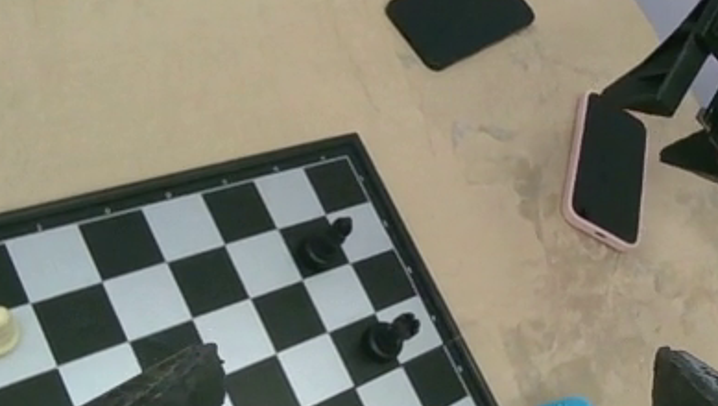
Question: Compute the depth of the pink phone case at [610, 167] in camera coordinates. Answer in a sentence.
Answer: In camera coordinates, the pink phone case at [610, 167] has a depth of 67.6 centimetres.

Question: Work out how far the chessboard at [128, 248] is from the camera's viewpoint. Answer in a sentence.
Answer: The scene depth at the chessboard at [128, 248] is 45.5 centimetres.

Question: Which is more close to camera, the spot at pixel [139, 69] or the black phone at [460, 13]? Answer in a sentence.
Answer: The spot at pixel [139, 69] and the black phone at [460, 13] differ in depth, and the closer of them is the spot at pixel [139, 69].

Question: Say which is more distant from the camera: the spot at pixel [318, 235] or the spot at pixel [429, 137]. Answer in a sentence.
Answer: Of the two, the spot at pixel [318, 235] and the spot at pixel [429, 137], the farther is the spot at pixel [429, 137].

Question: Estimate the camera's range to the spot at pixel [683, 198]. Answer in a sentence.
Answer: The depth of the spot at pixel [683, 198] is 71.6 centimetres.

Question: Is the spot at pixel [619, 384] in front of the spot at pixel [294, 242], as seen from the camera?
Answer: nope

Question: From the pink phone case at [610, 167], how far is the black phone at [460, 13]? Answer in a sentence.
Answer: The direct distance between the pink phone case at [610, 167] and the black phone at [460, 13] works out to 18.6 centimetres.

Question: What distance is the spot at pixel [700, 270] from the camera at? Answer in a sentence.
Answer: The camera is separated from the spot at pixel [700, 270] by 68.2 centimetres.

